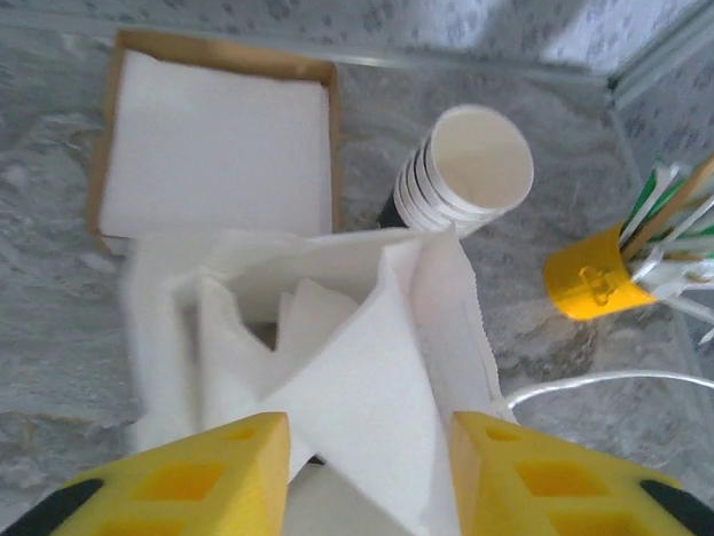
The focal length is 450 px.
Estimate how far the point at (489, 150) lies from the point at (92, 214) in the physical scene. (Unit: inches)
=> approximately 13.2 inches
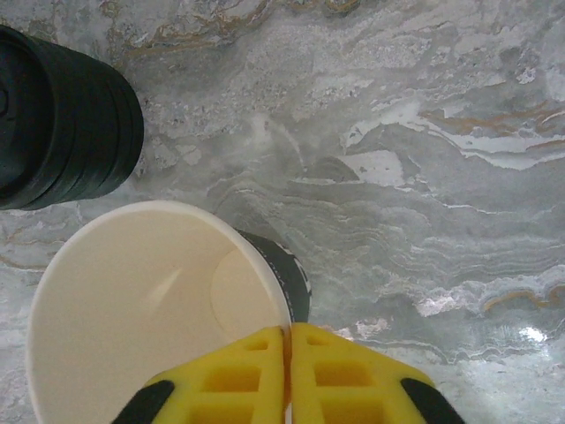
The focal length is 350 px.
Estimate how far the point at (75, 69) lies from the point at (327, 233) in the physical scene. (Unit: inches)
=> approximately 6.2 inches
